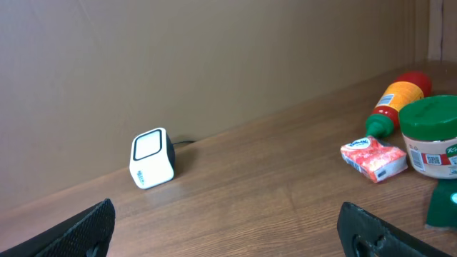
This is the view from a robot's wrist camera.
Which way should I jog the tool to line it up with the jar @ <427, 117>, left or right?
That's right.
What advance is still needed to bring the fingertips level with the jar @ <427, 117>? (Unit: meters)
0.179 m.
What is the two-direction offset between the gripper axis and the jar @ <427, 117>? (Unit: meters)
It's 0.234 m right and 0.029 m down.
